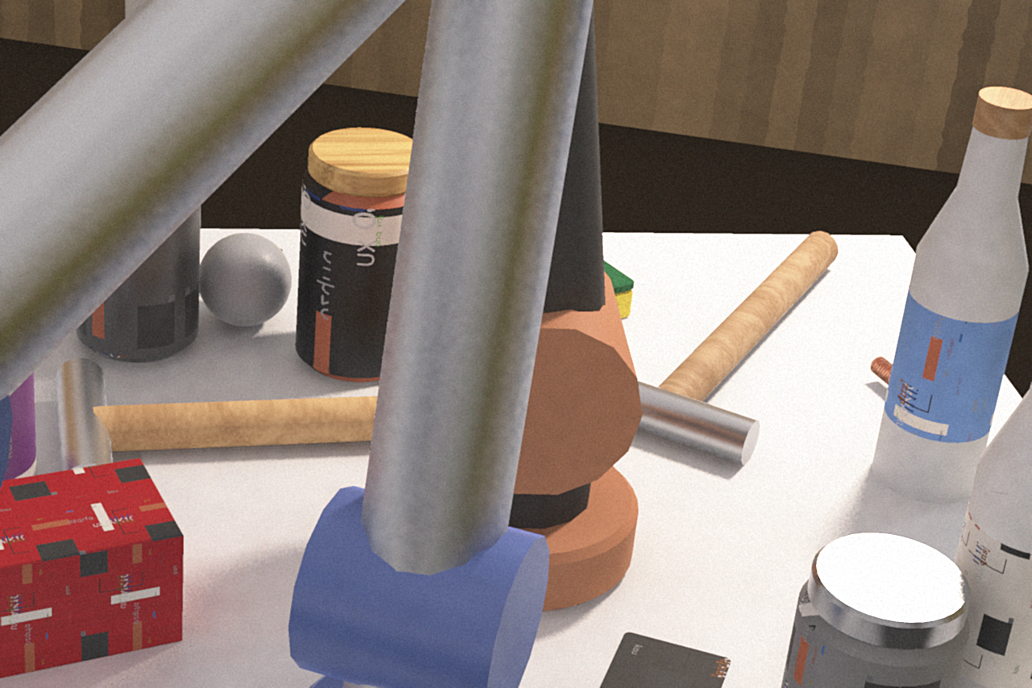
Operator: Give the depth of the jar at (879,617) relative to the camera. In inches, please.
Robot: 33.7 inches.
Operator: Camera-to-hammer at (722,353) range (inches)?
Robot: 47.7 inches.
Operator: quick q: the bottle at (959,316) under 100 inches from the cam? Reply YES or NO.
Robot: YES.
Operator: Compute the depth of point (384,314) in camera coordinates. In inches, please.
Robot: 45.8 inches.
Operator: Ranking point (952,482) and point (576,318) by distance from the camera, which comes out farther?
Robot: Point (952,482).
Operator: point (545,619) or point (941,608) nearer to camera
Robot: Point (941,608).
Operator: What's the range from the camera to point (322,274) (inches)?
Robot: 45.4 inches.
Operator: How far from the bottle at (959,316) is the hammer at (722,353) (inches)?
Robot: 7.0 inches.
